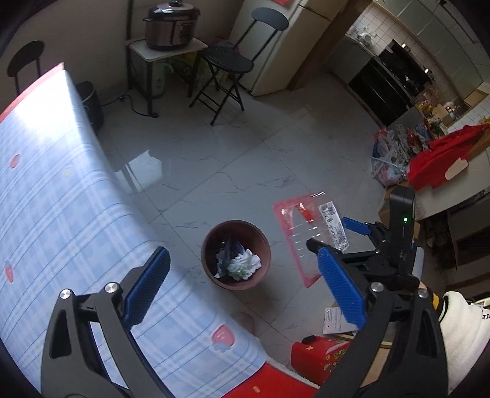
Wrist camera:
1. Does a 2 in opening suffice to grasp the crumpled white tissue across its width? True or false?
false
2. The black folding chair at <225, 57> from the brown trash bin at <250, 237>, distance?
36.5 in
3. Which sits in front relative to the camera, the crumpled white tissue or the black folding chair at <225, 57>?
the crumpled white tissue
